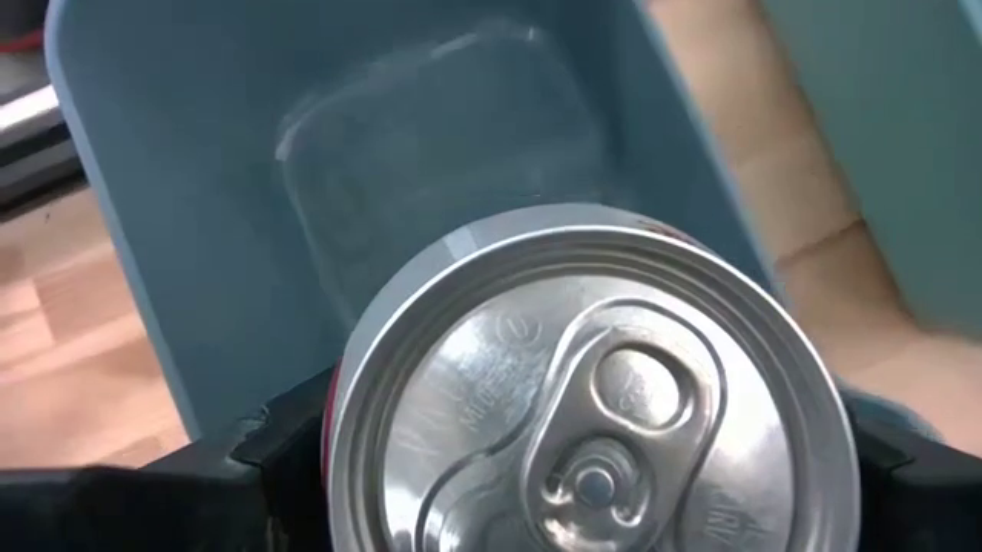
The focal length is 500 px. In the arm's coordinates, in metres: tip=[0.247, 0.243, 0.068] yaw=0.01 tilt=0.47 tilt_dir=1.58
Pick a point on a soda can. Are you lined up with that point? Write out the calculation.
Soda can: pixel (591, 400)
Going straight down, the gripper lands at: (541, 367)
Error right in the image ≈ 0.003 m
Error up in the image ≈ -0.002 m
Image right, in the arm's axes = (cos(yaw), sin(yaw)) = (cos(0.01), sin(0.01)) = (1.000, 0.010)
Image up, in the arm's axes = (-sin(yaw), cos(yaw)) = (-0.010, 1.000)
Move = error right * image right + error up * image up = 0.003 * (1.000, 0.010) + (-0.002) * (-0.010, 1.000) = (0.003, -0.002) m
Goal = tip + move = (0.247, 0.243) + (0.003, -0.002) = (0.250, 0.241) m
Distance to move = sqrt(0.003^2 + (-0.002)^2) = 0.004 m
Lined up (within 0.02 m)? 0.004 < 0.02, so yes
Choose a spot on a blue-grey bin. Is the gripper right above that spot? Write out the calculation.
Blue-grey bin: pixel (186, 230)
Going straight down, the gripper lands at: (541, 367)
Error right in the image ≈ -0.086 m
Error up in the image ≈ 0.034 m
Image right, in the arm's axes = (cos(yaw), sin(yaw)) = (cos(0.01), sin(0.01)) = (1.000, 0.010)
Image up, in the arm's axes = (-sin(yaw), cos(yaw)) = (-0.010, 1.000)
Move = error right * image right + error up * image up = -0.086 * (1.000, 0.010) + 0.034 * (-0.010, 1.000) = (-0.086, 0.033) m
Goal = tip + move = (0.247, 0.243) + (-0.086, 0.033) = (0.161, 0.276) m
Distance to move = sqrt((-0.086)^2 + 0.033^2) = 0.092 m
Lined up (within 0.02 m)? 0.092 >= 0.02, so no
